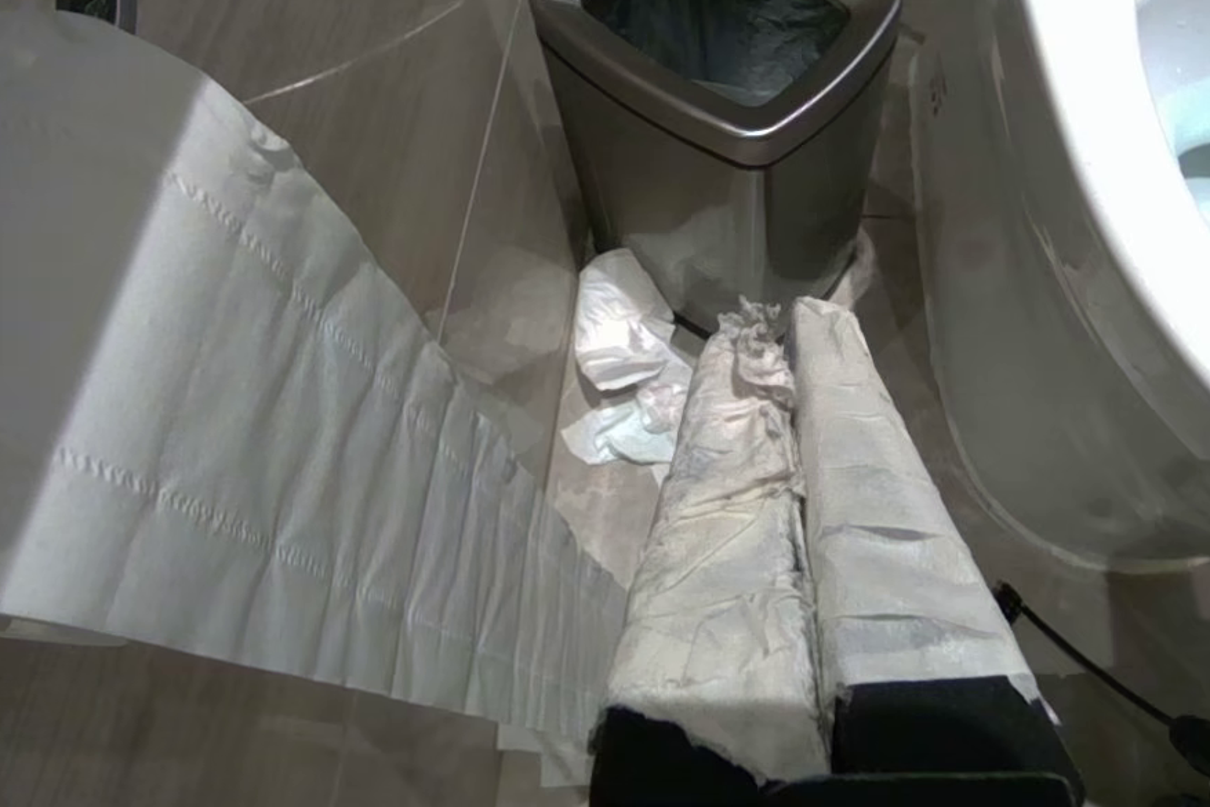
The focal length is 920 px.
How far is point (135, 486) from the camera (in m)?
0.145
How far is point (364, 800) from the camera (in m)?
0.444
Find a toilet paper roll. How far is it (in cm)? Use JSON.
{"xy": [155, 443], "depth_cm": 14.9}
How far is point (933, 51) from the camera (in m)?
0.811
